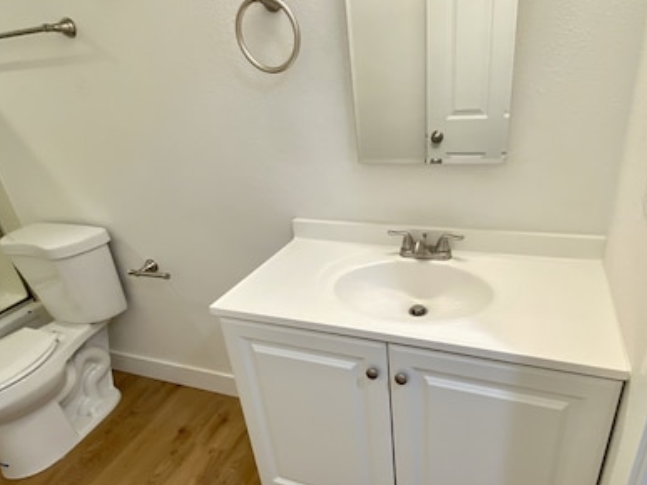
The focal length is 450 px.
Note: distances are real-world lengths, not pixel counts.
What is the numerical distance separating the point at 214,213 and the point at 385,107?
731 millimetres

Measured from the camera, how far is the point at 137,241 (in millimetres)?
1855

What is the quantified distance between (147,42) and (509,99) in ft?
3.58

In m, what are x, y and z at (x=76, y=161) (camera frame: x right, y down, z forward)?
(-0.91, -0.29, 1.81)

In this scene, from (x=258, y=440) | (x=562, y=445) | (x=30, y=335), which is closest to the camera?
(x=562, y=445)

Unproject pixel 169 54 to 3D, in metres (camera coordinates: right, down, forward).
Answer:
(-0.46, -0.57, 1.46)

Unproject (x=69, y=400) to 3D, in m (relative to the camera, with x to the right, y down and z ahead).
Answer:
(-1.01, 0.65, 1.89)

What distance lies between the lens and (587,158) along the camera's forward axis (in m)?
1.07

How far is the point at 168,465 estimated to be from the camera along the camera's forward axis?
1.67 meters

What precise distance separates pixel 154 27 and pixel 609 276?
1460mm

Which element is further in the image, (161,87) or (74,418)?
(74,418)

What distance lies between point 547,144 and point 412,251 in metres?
0.45

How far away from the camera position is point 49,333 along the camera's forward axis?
1.83 m

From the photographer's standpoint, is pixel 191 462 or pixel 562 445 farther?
pixel 191 462

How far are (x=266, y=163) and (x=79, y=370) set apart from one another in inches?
47.9

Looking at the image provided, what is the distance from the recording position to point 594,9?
97 centimetres

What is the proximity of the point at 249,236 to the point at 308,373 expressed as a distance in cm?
67

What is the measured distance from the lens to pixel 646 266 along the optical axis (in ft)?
2.38

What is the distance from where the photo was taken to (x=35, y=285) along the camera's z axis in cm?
192

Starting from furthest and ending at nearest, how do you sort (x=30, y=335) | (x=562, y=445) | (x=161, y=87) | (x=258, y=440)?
(x=30, y=335)
(x=161, y=87)
(x=258, y=440)
(x=562, y=445)

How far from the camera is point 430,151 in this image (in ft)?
4.00

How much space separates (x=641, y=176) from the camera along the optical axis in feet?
2.73

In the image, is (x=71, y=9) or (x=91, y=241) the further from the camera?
(x=91, y=241)
